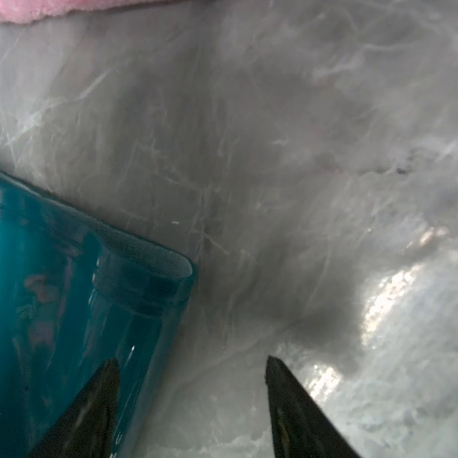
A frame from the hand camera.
The distance separating the pink fuzzy cloth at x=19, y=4 from the fingertips is 17.6 cm.
